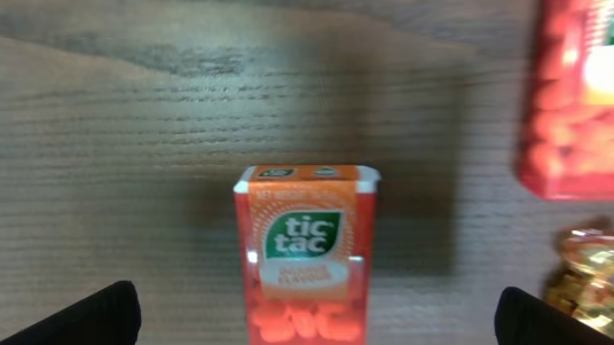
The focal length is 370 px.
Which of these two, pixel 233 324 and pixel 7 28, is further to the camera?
pixel 233 324

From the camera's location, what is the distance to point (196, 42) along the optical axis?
105mm

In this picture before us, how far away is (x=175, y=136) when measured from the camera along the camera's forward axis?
11.3 cm

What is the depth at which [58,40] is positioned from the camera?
0.106 m

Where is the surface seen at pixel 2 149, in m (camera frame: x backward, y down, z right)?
(-0.116, -0.007, -0.095)

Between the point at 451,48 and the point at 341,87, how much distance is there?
0.032 meters

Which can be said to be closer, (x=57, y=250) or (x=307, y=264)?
(x=307, y=264)

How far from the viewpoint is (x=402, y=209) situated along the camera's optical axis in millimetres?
117

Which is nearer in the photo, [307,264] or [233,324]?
[307,264]

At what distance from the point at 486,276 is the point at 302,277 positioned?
6.3 cm

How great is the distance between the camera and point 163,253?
0.407 feet

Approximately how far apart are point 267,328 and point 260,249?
2.7 centimetres

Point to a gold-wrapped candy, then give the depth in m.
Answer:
(598,291), 0.116 m

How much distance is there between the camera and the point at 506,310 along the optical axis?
3.40 inches

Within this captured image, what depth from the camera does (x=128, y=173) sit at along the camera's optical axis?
11.7 cm

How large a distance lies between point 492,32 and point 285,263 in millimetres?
85

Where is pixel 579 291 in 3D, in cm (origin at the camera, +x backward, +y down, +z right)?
(-11.7, 3.8, 8.7)

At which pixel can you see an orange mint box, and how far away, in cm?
[307,265], 10.4 cm

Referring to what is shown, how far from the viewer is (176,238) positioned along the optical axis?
0.401ft
